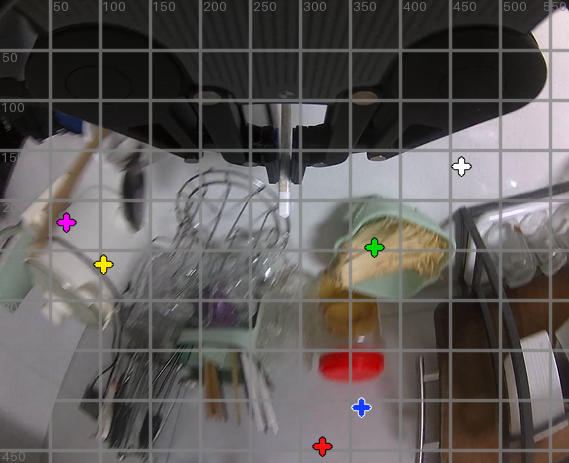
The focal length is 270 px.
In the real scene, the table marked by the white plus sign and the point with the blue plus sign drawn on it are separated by 35.4 cm, point to point.
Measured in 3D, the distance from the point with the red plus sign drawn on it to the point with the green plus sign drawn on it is 29.8 cm.
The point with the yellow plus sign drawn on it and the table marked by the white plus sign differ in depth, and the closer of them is the table marked by the white plus sign.
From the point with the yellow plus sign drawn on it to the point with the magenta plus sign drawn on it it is 9.3 cm.
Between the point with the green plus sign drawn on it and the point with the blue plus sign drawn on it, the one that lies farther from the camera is the point with the blue plus sign drawn on it.
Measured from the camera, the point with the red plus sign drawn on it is 30.2 cm away.
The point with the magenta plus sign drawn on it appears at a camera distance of 29.3 cm.
